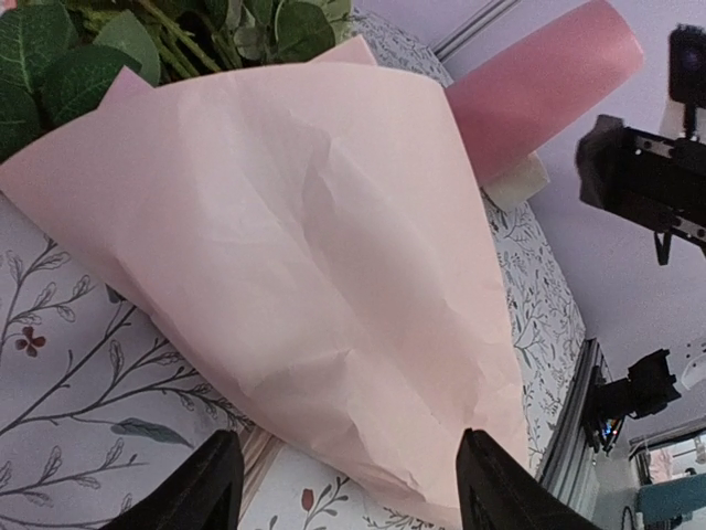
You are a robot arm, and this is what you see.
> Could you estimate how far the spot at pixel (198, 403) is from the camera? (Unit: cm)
I'd estimate 14.7cm.
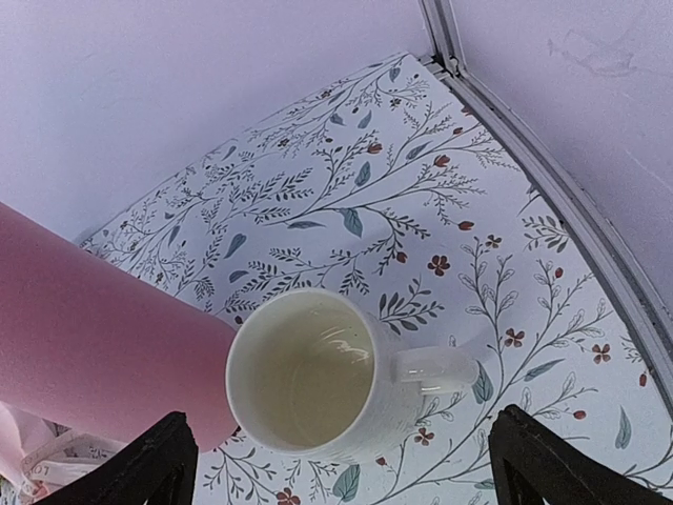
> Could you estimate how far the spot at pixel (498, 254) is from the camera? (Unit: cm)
I'd estimate 24.6cm.
